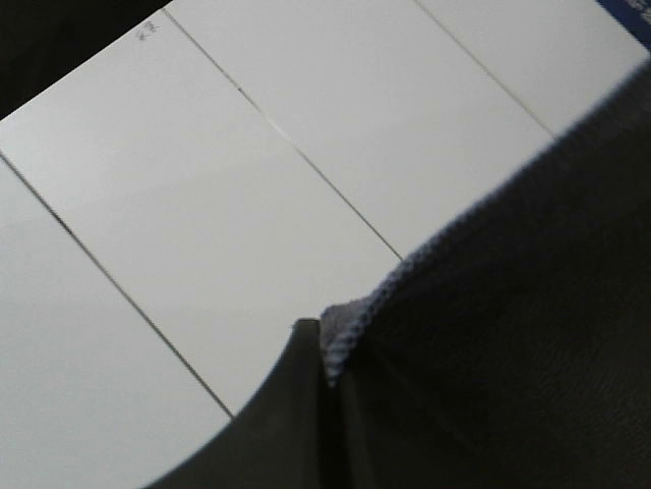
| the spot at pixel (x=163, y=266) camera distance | 84.3 cm |
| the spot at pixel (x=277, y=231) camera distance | 89.0 cm |
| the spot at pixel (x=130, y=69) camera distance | 92.1 cm |
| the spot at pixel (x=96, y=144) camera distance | 87.6 cm |
